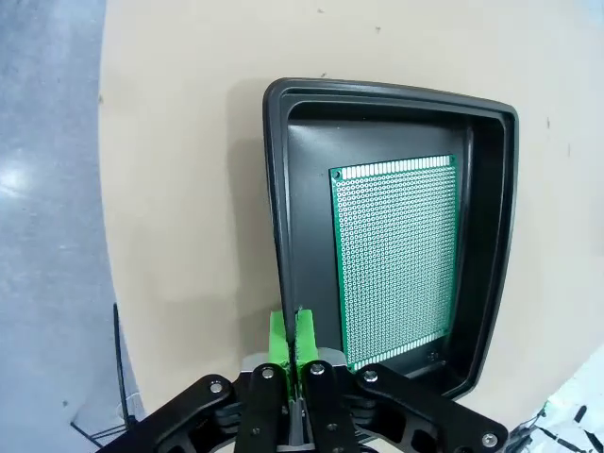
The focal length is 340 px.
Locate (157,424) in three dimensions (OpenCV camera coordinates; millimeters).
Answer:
(-39, 53, 77)

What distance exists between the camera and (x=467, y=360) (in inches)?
7.36

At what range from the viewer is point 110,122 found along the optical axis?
0.12 m

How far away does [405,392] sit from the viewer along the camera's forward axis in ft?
0.29

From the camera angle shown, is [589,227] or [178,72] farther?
[589,227]

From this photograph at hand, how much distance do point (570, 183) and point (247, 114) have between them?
325mm

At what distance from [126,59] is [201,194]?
0.07 m

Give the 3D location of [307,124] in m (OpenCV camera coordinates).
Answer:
(0.003, -0.046, 0.141)

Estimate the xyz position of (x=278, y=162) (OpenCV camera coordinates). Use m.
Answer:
(-0.007, -0.023, 0.113)

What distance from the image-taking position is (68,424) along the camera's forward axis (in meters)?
0.93

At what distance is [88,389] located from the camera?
36.97 inches

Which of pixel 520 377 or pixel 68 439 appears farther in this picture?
pixel 68 439

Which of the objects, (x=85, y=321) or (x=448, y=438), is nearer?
(x=448, y=438)

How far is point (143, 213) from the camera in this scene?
0.13 metres

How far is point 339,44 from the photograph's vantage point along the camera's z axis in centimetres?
14.6

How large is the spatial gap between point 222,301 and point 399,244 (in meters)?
0.09

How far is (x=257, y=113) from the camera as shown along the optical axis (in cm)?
14.0

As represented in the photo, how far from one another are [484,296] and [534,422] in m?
1.01

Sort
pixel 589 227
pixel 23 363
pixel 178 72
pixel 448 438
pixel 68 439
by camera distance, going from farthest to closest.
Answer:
pixel 68 439, pixel 23 363, pixel 589 227, pixel 178 72, pixel 448 438

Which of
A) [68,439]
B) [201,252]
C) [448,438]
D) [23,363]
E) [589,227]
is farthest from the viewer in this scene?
[68,439]

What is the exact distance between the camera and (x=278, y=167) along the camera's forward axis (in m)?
0.11

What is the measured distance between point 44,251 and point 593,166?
3.964ft

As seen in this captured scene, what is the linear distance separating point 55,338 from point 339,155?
3.733 ft
